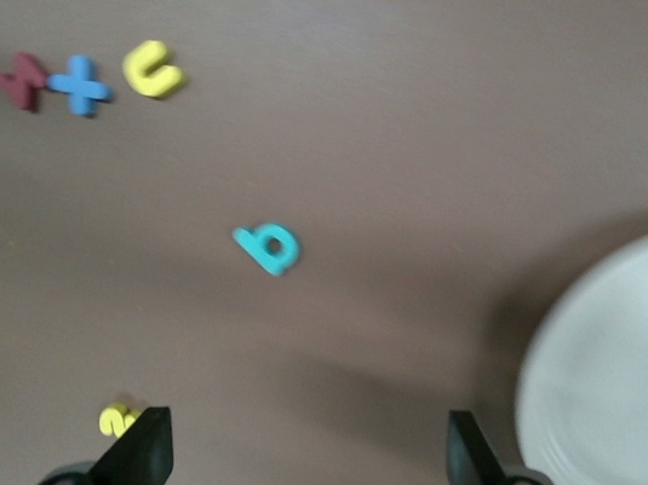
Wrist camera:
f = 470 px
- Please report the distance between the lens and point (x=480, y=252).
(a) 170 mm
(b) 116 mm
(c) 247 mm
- c
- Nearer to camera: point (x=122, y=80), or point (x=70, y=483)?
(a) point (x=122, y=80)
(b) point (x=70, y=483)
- b
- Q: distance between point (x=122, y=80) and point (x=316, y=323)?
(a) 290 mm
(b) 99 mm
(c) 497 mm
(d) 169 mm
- d
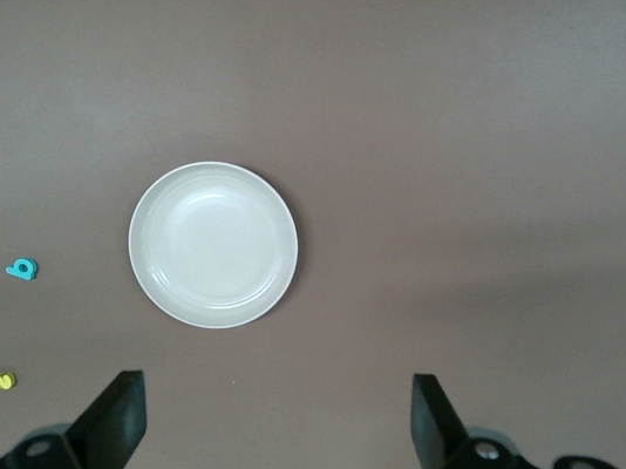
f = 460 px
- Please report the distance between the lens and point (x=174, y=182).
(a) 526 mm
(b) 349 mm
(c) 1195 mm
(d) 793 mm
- a
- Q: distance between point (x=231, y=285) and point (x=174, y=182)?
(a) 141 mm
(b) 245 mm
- a
